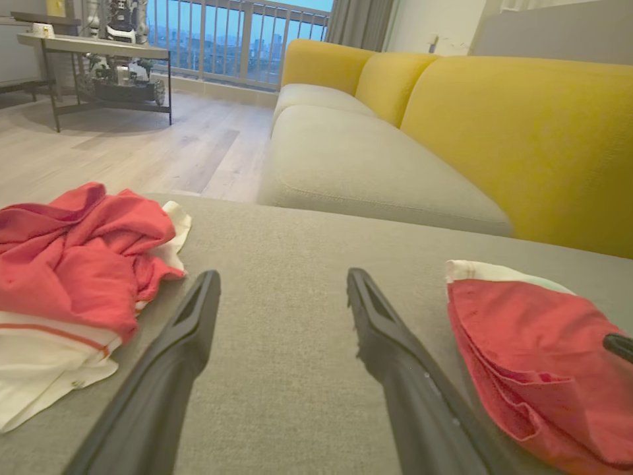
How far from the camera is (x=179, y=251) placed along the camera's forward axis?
32.8 cm

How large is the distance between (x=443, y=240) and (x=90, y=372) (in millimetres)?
437

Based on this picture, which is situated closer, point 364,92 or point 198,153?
point 198,153

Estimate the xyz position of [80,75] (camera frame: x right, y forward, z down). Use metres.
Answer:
(-1.784, 2.270, -1.238)

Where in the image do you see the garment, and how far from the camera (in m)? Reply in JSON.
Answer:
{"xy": [531, 342], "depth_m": 0.248}

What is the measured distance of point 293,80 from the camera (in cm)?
279.3

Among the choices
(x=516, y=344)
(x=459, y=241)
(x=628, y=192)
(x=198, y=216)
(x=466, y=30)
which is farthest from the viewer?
(x=466, y=30)

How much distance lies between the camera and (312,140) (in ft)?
3.097

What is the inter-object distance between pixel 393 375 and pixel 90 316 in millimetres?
193

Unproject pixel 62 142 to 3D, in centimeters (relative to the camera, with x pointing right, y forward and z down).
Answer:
(-131.4, 154.3, -49.8)

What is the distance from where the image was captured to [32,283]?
0.177 meters

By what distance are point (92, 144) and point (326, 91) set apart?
1.548m

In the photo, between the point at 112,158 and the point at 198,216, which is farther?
the point at 112,158

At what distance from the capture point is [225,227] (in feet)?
1.283

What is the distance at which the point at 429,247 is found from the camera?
440mm

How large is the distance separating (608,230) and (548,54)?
2.943 ft

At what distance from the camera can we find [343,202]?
68.0 centimetres

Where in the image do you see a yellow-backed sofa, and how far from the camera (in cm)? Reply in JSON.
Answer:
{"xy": [518, 132], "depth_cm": 86.3}

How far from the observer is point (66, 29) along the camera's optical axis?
89.63 inches
